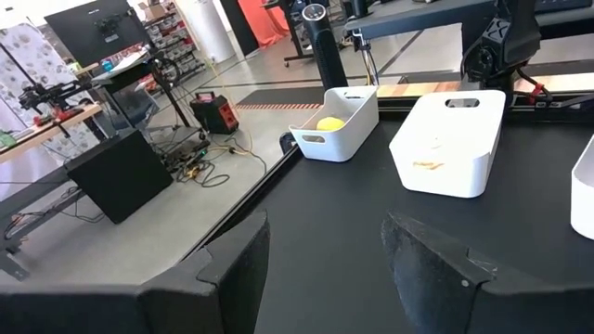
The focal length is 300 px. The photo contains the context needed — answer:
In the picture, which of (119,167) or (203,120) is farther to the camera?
(203,120)

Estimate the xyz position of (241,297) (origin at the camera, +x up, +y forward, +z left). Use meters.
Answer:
(-0.032, 0.075, 0.015)

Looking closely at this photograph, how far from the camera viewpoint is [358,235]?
461mm

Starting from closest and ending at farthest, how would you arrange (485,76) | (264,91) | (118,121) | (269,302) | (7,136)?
(269,302)
(485,76)
(7,136)
(118,121)
(264,91)

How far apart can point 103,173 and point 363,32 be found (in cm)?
228.0

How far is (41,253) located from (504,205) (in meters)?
3.32

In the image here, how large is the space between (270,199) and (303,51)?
4.77 m

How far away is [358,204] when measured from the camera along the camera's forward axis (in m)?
0.52

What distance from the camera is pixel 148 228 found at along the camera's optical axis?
2.30m

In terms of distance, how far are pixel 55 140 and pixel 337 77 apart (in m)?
2.67

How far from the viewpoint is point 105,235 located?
7.977 ft

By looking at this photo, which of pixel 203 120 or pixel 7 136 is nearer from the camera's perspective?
pixel 7 136

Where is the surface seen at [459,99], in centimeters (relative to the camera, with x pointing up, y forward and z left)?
(12.6, 53.4, -28.6)

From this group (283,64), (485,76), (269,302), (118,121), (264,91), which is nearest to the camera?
(269,302)

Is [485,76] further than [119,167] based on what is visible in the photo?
No

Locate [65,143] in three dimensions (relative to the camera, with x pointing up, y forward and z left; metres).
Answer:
(0.249, 2.767, 2.180)

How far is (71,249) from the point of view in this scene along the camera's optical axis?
241.8cm

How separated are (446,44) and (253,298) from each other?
3777 millimetres

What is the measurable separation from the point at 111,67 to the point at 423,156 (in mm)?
3176

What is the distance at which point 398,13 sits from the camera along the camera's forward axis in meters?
0.93

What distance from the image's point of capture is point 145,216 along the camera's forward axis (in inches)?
96.66

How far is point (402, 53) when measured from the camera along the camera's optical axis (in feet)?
11.26

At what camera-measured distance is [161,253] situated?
2.01 meters
